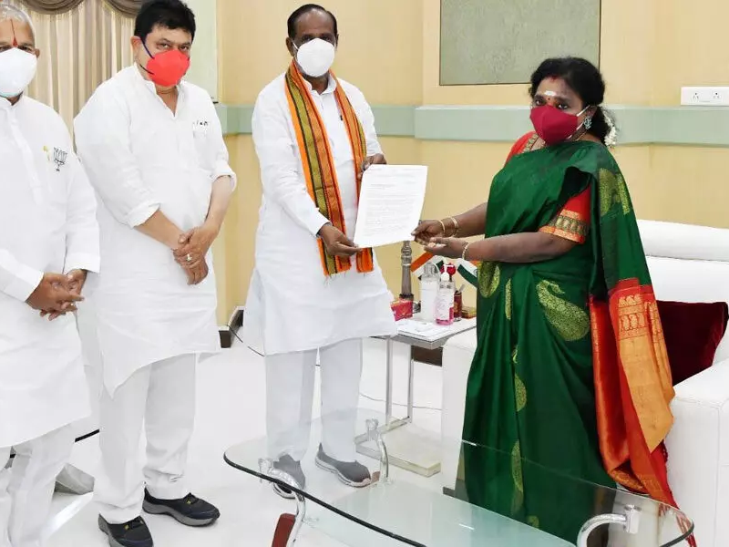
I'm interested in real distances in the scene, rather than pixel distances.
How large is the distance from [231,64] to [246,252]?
104cm

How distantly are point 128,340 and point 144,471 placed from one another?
54cm

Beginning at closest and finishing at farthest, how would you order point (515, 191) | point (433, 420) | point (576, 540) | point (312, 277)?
point (576, 540) < point (515, 191) < point (312, 277) < point (433, 420)

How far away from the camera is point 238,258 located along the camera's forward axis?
5.33 m

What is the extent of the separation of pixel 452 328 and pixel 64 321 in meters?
1.55

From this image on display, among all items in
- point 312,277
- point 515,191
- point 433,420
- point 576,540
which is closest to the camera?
point 576,540

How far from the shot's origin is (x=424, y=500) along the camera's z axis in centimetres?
225

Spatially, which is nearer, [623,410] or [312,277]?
[623,410]

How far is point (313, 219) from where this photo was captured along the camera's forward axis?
290 centimetres

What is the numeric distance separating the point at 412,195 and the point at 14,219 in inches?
45.9

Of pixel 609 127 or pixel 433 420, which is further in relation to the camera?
pixel 433 420

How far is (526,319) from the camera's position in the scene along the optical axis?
2479mm

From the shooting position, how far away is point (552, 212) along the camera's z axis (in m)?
2.44

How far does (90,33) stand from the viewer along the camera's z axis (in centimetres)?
471

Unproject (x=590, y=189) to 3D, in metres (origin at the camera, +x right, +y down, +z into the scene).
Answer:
(0.58, -0.21, 2.38)

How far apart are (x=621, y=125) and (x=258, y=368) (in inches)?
82.9

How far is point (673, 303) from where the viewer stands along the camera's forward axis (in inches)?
110

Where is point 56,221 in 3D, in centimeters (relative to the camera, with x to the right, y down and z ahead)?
(-78, -13, 237)

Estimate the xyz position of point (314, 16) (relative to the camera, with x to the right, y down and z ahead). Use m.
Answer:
(-0.16, -0.80, 2.93)

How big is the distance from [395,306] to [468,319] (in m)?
0.30

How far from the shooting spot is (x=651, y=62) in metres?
4.22

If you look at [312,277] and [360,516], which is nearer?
[360,516]

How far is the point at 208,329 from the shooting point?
2.87m
